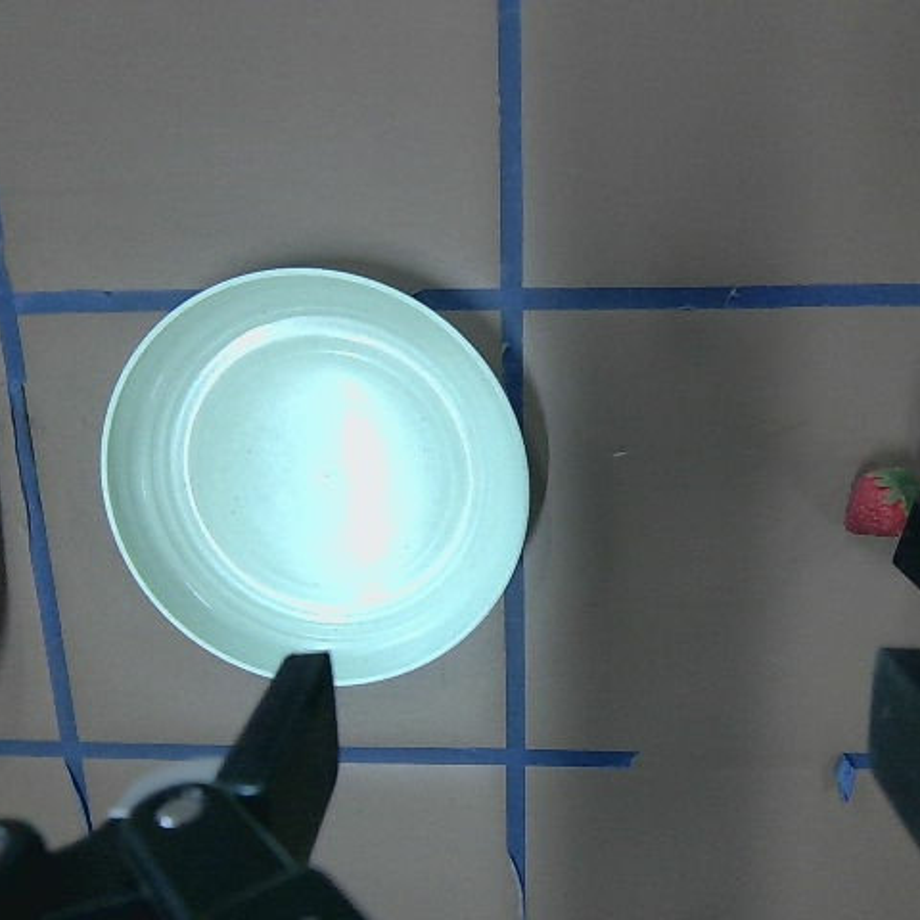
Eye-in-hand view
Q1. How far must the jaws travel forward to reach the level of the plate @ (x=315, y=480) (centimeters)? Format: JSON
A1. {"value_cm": 26.5}

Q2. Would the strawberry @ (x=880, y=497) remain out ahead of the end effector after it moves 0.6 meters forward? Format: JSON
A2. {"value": false}

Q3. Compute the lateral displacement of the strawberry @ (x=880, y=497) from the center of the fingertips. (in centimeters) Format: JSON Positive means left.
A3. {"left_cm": -13.5}

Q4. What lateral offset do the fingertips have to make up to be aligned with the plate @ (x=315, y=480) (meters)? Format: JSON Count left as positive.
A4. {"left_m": 0.123}

